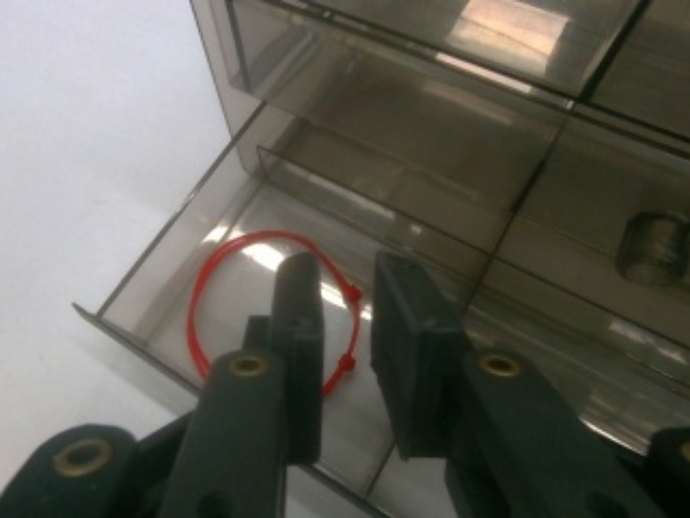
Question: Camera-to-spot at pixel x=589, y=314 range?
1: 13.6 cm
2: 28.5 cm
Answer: 1: 13.6 cm

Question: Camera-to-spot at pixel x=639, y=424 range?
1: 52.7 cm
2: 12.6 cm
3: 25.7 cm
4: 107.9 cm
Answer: 2: 12.6 cm

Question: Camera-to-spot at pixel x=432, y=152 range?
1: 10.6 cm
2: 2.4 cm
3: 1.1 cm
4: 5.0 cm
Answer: 1: 10.6 cm

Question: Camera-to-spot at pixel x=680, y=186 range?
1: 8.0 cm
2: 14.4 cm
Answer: 1: 8.0 cm

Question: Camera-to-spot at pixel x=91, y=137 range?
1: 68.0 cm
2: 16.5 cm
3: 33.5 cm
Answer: 2: 16.5 cm

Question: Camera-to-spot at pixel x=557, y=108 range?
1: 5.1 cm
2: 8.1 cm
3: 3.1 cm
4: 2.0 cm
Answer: 2: 8.1 cm

